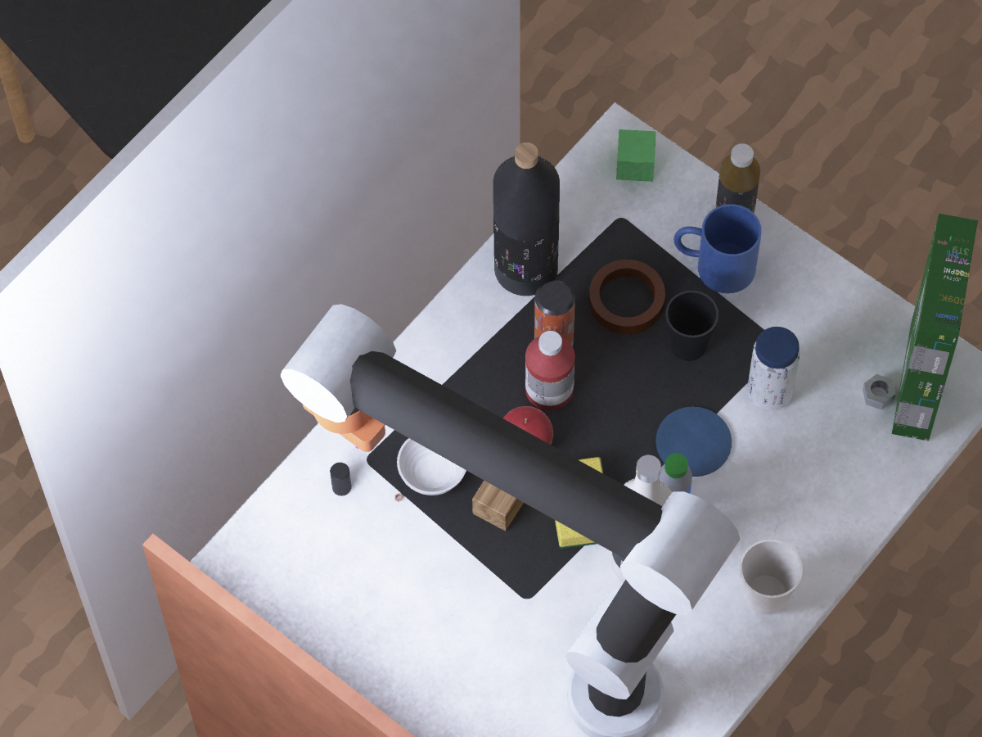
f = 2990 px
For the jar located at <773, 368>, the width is 6cm.
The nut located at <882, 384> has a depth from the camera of 403cm.
